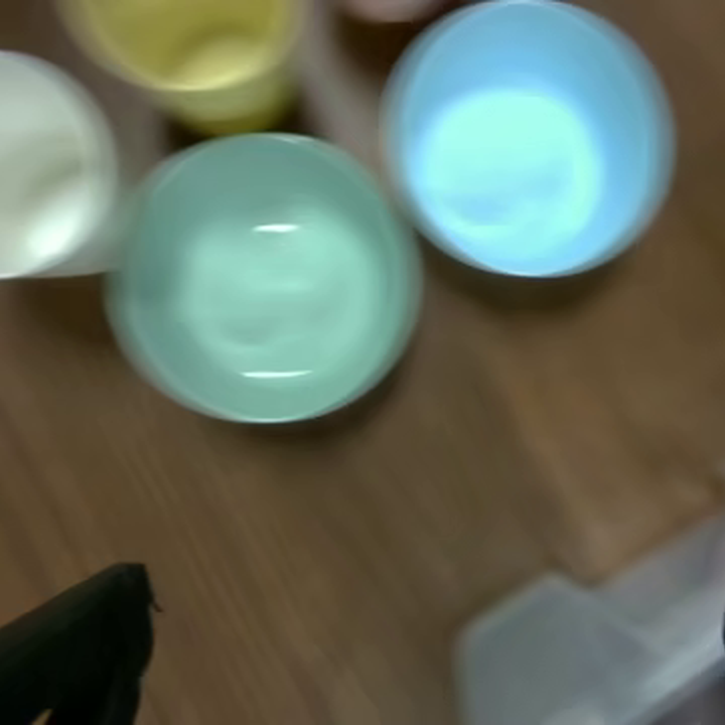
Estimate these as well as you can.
(1) Which way should the gripper move sideways to bump into the yellow cup, left or right, from the camera's view?
Solution: left
(2) Is the blue bowl at (530, 129) closest to the left or right edge of the photo?
Solution: right
(3) Is the gripper's horizontal pixel coordinate larger or smaller than the yellow cup's, when x is measured from the left edge of the camera image?
Solution: larger
